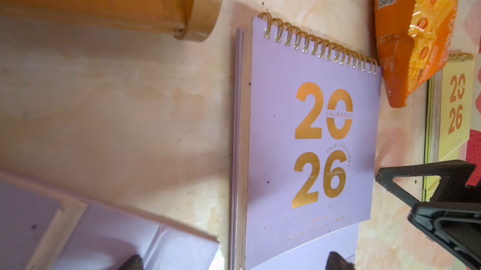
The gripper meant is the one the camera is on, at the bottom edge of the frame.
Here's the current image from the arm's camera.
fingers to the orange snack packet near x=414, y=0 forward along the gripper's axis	11.7cm.
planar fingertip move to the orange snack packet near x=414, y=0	Right 13.7cm and up 11.4cm.
